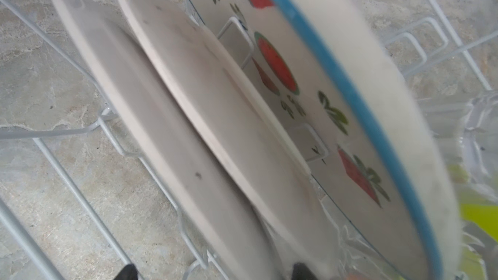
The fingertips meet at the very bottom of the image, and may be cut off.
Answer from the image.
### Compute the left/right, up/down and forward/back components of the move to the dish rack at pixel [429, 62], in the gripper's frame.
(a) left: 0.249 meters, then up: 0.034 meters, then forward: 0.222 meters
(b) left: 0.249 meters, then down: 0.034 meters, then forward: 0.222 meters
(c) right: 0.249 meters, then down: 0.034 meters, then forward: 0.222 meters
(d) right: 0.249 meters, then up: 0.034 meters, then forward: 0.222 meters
(d) right: 0.249 meters, then up: 0.034 meters, then forward: 0.222 meters

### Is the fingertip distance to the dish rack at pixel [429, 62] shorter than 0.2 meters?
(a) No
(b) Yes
(a) No

